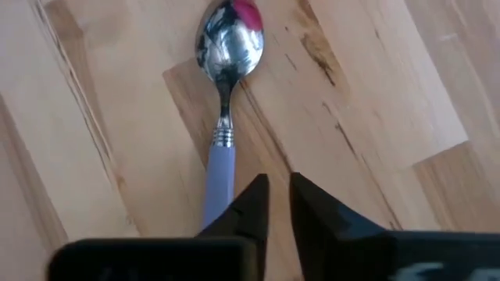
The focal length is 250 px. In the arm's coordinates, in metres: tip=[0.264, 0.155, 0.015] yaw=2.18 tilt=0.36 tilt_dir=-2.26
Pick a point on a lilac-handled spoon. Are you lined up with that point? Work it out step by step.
Lilac-handled spoon: at (224, 93)
Where the gripper would land: (279, 176)
Offset right in the image ≈ -0.026 m
Offset up in the image ≈ 0.041 m
Image right, in the arm's axes = (cos(yaw), sin(yaw)) = (cos(2.18), sin(2.18)) = (-0.572, 0.820)
Image up, in the arm's axes = (-sin(yaw), cos(yaw)) = (-0.820, -0.572)
Move = offset right × image right + offset up × image up = -0.026 × (-0.572, 0.820) + 0.041 × (-0.820, -0.572) = (-0.019, -0.045) m
Target = tip + move = (0.264, 0.155) + (-0.019, -0.045) = (0.245, 0.110) m
Distance to move = √((-0.019)² + (-0.045)²) = 0.049 m
Lined up (within 0.02 m)? 0.049 ≥ 0.02, so no
